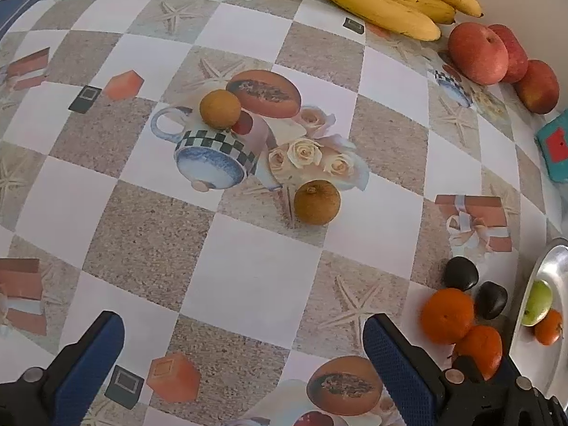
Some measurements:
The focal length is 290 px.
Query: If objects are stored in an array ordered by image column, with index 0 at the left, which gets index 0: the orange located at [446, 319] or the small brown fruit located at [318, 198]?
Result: The small brown fruit
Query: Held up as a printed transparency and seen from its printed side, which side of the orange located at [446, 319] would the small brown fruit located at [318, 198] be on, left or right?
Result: Left
